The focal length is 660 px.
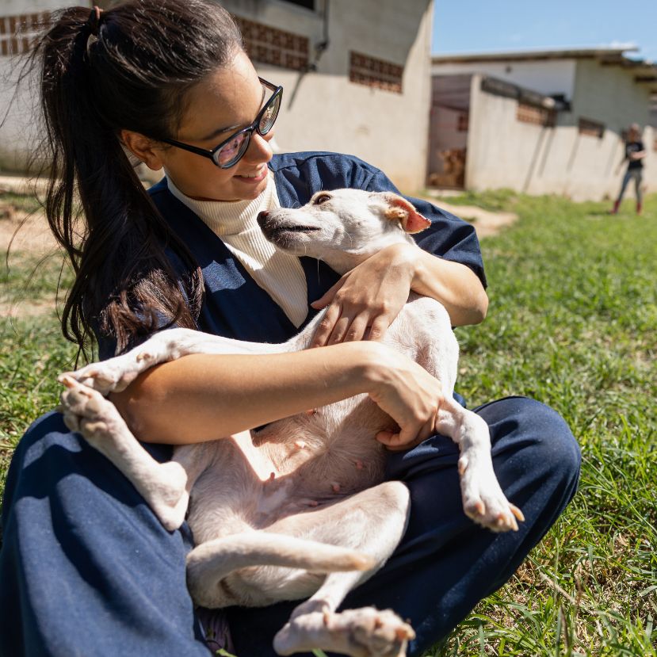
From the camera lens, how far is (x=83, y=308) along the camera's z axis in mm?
1821

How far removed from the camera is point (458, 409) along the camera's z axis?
183 centimetres

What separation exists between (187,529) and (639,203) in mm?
15896

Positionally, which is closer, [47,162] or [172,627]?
[172,627]

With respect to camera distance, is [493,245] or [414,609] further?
[493,245]

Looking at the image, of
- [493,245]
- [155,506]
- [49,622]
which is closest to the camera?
[49,622]

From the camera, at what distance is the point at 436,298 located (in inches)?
86.0

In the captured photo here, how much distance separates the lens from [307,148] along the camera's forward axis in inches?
400

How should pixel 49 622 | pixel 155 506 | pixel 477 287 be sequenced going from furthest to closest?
pixel 477 287, pixel 155 506, pixel 49 622

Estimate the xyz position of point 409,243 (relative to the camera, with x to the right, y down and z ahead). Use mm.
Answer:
(287, -301, 2355)

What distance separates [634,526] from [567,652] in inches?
32.8

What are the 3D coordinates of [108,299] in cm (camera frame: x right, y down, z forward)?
(-58, -7, 174)

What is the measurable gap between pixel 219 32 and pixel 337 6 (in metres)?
9.38

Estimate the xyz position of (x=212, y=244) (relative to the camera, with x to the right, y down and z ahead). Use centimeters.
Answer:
(-36, -26, 205)

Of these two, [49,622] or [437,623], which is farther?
[437,623]

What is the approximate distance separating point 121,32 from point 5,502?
124 cm

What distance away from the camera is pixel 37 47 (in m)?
1.93

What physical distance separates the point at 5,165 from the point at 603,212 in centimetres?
1253

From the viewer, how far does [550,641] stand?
1748 mm

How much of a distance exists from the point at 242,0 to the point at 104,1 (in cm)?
221

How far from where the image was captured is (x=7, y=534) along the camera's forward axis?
58.5 inches

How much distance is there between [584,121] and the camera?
20.1 meters

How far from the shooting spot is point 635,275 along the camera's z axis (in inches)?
240
